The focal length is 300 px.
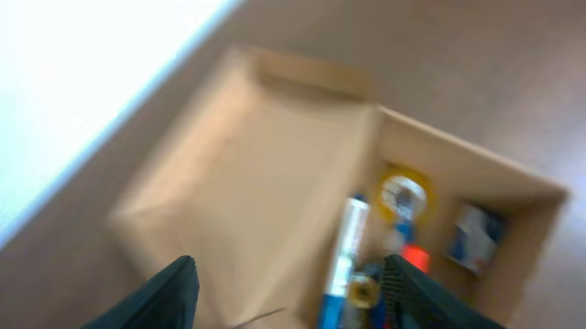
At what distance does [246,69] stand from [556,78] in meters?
0.323

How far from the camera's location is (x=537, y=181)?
195mm

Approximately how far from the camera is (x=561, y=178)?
27.7 cm

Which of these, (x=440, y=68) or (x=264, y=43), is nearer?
(x=440, y=68)

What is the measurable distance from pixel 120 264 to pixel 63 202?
14.6 cm

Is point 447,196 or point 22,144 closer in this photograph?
point 447,196

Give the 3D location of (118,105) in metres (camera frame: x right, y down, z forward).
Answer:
(-0.255, -0.087, 0.430)

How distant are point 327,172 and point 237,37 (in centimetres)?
30.7

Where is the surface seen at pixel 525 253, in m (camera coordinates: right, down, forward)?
(0.158, 0.060, 0.200)

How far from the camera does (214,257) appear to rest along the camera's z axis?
0.236m

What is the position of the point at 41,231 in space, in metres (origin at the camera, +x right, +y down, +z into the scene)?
(-0.352, 0.093, 0.411)

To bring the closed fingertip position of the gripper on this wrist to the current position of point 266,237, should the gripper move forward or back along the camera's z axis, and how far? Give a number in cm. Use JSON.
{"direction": "forward", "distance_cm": 13.4}

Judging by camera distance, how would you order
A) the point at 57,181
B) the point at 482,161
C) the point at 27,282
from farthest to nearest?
the point at 57,181 > the point at 27,282 > the point at 482,161

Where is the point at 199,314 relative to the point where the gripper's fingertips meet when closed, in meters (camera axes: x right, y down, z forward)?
(-0.063, 0.068, 0.105)

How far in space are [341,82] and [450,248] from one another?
0.592 feet

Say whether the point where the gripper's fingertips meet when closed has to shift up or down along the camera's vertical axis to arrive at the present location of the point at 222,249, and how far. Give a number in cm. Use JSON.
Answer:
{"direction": "down", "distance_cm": 3.4}

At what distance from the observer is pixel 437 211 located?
28.9 centimetres

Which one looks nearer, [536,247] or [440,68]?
[536,247]

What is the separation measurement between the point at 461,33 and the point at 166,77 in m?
0.409

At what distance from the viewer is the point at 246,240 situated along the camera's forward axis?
0.233 m

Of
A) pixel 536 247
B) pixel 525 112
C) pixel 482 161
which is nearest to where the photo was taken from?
pixel 536 247

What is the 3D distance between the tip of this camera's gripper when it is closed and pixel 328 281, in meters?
0.219

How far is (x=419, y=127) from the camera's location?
8.80 inches

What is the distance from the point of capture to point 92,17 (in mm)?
348

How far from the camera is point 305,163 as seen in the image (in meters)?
0.246

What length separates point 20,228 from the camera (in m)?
0.422

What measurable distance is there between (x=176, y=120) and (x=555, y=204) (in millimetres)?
415
